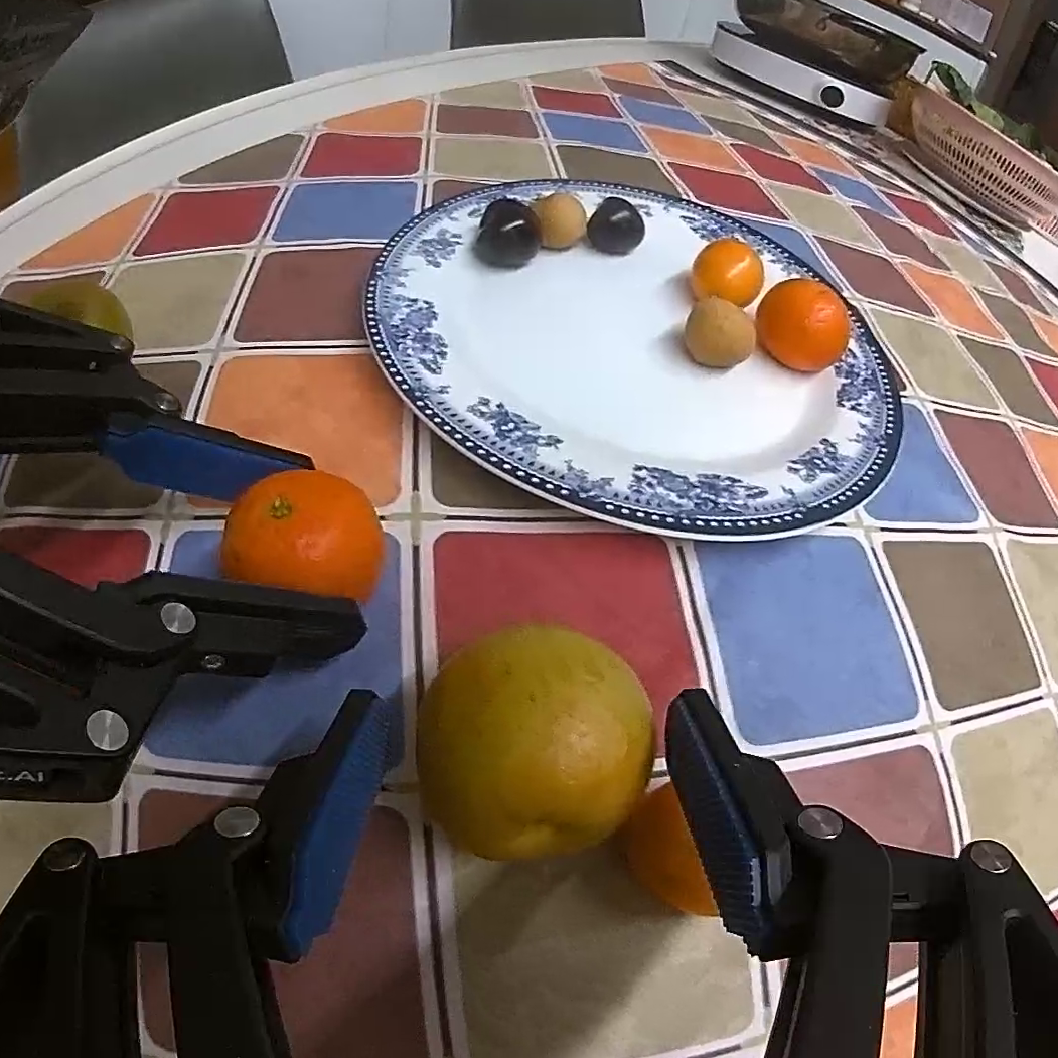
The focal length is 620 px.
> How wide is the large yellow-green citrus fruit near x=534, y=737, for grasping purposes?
About 4.4 centimetres.
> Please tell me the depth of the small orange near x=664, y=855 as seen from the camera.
About 11.2 centimetres.
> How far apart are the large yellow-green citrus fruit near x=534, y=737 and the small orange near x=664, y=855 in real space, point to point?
About 4.4 centimetres.
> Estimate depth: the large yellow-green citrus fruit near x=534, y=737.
About 9.9 centimetres.
